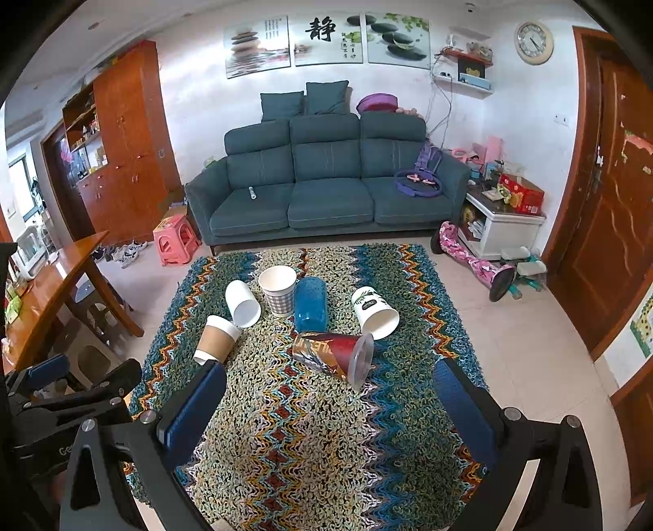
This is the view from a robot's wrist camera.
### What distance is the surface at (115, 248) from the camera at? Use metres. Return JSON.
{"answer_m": 2.07}

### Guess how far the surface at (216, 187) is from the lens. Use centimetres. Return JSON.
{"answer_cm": 169}

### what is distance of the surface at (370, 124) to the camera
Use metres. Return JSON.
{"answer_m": 1.70}

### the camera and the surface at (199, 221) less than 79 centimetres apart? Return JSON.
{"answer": false}

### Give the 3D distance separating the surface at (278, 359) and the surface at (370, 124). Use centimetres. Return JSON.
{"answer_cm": 196}

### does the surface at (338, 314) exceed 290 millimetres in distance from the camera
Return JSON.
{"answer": true}

